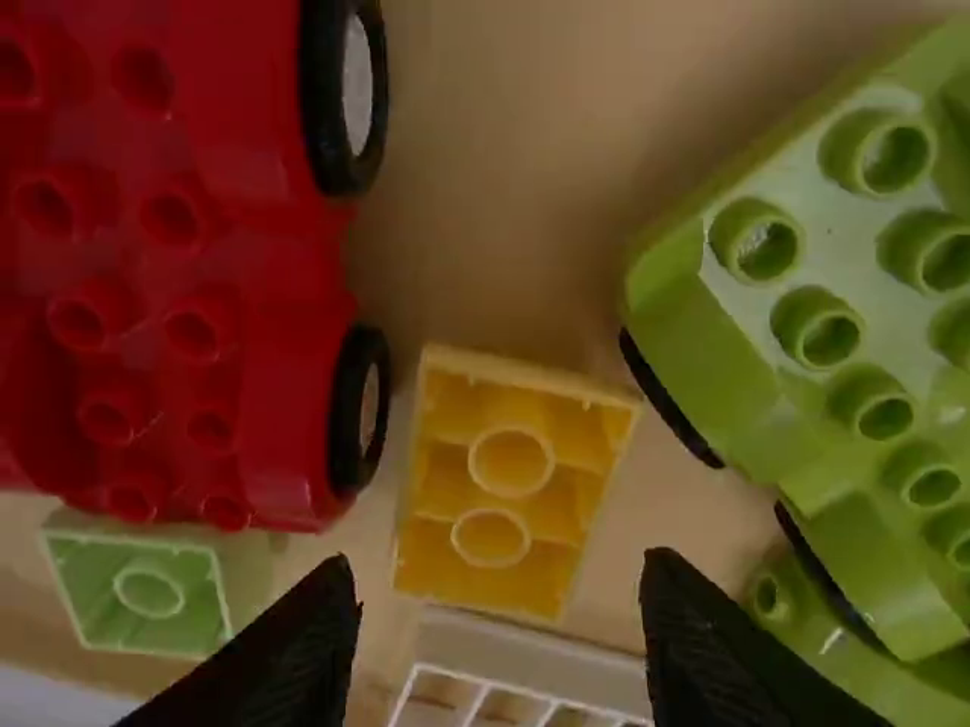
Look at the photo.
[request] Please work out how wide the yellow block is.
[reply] Around 30 millimetres across.
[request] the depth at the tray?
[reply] Close to 96 millimetres.
